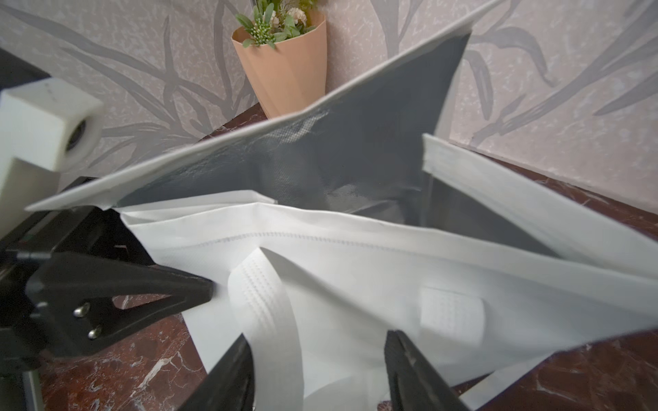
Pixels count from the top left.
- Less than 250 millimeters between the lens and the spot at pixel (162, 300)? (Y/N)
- Y
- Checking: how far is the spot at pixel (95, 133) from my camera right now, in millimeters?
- roughly 124 millimeters
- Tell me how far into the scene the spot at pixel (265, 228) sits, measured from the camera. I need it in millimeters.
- roughly 113 millimeters
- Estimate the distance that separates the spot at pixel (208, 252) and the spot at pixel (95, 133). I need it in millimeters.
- roughly 84 millimeters
